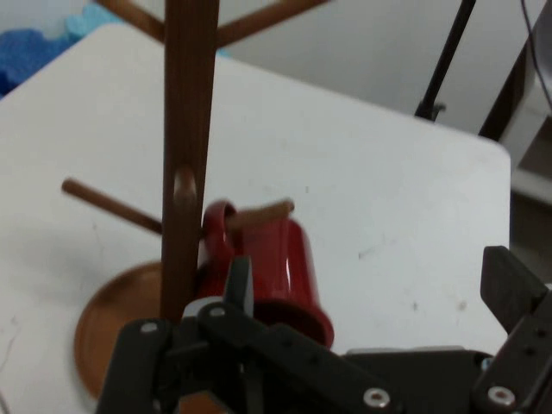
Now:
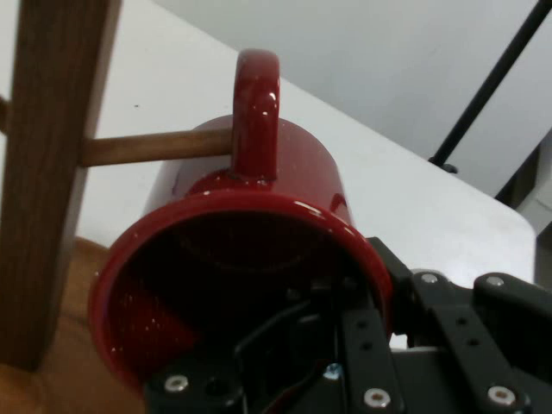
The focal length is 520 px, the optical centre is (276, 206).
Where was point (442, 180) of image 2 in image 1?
[426, 133]
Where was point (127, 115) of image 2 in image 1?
hidden
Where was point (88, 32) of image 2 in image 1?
[199, 190]
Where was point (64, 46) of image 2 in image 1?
[188, 198]
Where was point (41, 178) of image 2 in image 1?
[182, 253]
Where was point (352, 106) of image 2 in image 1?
[346, 62]
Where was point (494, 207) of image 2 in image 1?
[474, 145]
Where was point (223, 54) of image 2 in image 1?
[231, 70]
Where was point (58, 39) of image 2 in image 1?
[185, 196]
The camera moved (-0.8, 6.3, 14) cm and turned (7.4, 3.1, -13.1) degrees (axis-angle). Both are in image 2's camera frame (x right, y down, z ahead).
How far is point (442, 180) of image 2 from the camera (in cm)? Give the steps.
In image 1: (426, 133)
Lens distortion: small
Without the rotation = (426, 133) rotated by (-7.4, -3.1, 13.1) degrees = (400, 233)
Shift in y = 233 − 180 = 53 px
Pixels from centre = 233 − 206 = 27 px
Depth = (focal length × move down − pixels from centre × move ahead) ÷ shift = (520 × 6.3 − 27 × 14) ÷ 53 = (3276 − 378) ÷ 53 = 2898 ÷ 53 = 54.7 cm
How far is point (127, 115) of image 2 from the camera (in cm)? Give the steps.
In image 1: hidden, so can't triangulate
Depth by eye ≈ 43.5 cm
